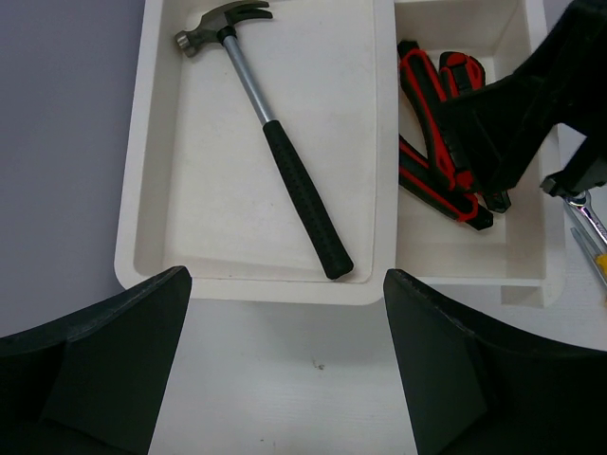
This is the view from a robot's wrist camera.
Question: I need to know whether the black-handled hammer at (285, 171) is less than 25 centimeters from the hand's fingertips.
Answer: Yes.

